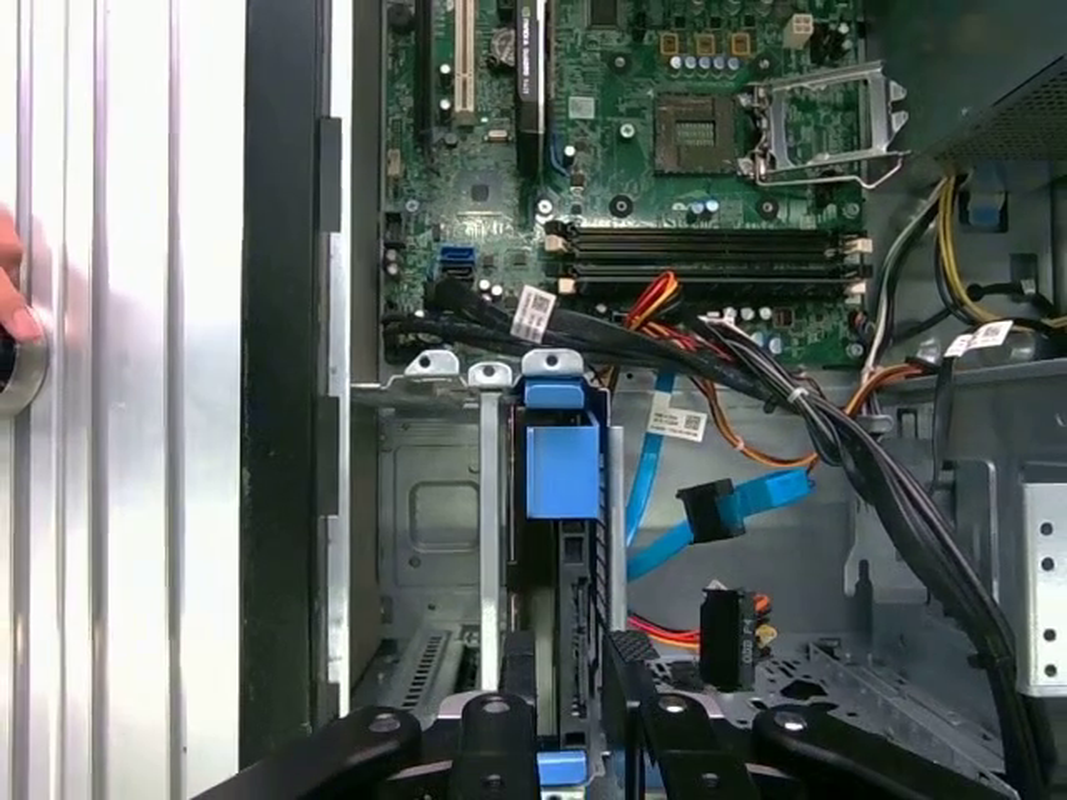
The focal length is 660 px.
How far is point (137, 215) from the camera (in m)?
0.346
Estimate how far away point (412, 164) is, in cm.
33.1
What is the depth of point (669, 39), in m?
0.331
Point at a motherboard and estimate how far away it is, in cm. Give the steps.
Pixel: (572, 140)
Edge pixels: (384, 184), (859, 184)
Size in pixels = 859 - 384 = 475 px
Real size ≈ 24.0 cm
Depth = focal length · real size / size in pixels = 660 · 24.0 / 475 = 33.3 cm
